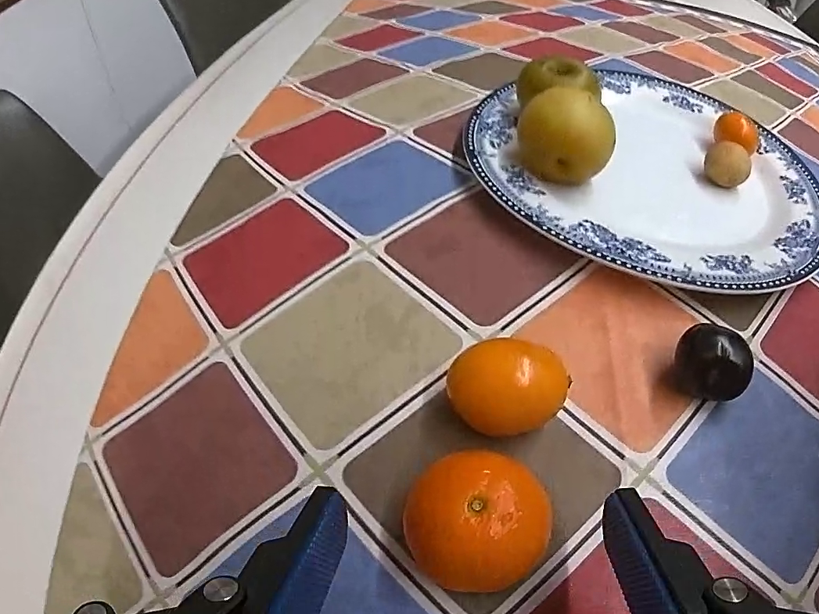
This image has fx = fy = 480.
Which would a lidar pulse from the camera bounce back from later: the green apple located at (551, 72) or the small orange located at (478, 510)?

the green apple

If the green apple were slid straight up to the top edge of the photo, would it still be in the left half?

no

